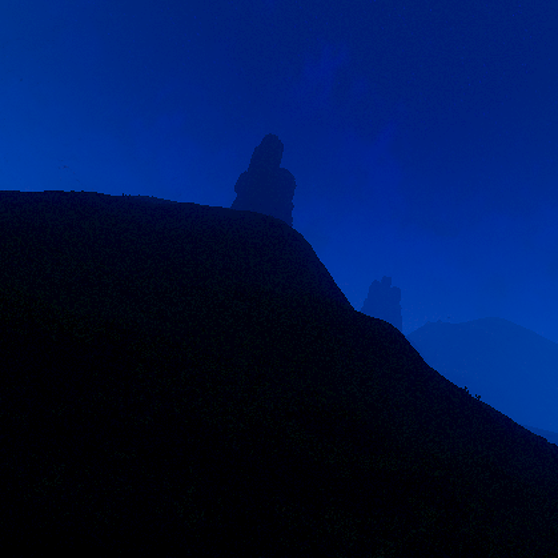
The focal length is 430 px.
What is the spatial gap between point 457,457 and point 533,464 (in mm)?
8311

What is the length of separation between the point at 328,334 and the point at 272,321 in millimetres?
3662

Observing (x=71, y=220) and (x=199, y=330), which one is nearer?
(x=199, y=330)

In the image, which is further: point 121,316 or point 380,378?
point 380,378

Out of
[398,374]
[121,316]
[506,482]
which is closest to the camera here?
[121,316]

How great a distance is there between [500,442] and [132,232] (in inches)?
1192

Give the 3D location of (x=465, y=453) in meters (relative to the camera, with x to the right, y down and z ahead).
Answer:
(9.92, 9.27, 22.16)

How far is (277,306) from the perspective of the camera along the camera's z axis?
88.0ft

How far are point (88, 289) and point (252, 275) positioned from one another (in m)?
14.6

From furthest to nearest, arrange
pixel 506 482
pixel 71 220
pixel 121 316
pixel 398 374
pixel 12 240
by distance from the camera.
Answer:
1. pixel 71 220
2. pixel 398 374
3. pixel 12 240
4. pixel 506 482
5. pixel 121 316

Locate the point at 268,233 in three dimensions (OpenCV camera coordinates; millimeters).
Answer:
(-1011, -4641, 43935)

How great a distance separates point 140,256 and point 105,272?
3.69 metres

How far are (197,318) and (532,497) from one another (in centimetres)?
1904

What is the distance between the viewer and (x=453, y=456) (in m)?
21.3

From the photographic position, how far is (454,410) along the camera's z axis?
28566 millimetres

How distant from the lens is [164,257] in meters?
30.4

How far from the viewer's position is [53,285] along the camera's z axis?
22.0 meters

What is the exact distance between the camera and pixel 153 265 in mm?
28798

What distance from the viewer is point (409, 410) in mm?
27049

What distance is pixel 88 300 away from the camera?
838 inches

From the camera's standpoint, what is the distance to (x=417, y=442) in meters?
20.8

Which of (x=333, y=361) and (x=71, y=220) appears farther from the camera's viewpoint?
(x=71, y=220)

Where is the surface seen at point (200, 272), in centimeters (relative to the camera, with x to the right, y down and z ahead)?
(-535, -45, 2980)
